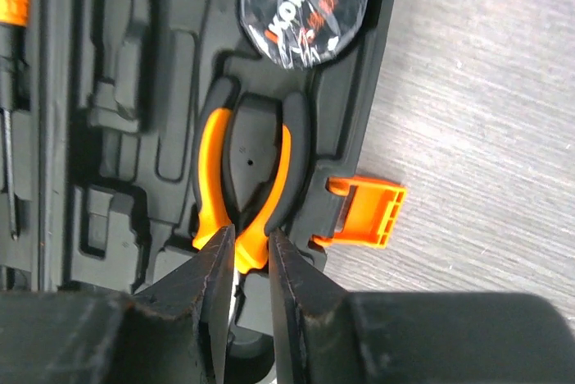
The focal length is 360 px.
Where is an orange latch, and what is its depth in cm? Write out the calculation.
Position in the image: (367, 212)
Endpoints: (350, 243), (369, 177)
Apparent size = sqrt((369 - 350)**2 + (243 - 177)**2) = 69 px
True size ~ 3.8 cm
Depth = focal length * true size / apparent size = 360 * 3.8 / 69 = 19.8 cm
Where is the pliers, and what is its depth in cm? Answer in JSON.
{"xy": [210, 172], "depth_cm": 17.9}
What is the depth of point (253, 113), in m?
0.17
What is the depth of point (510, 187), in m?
0.19
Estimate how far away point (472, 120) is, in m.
0.18
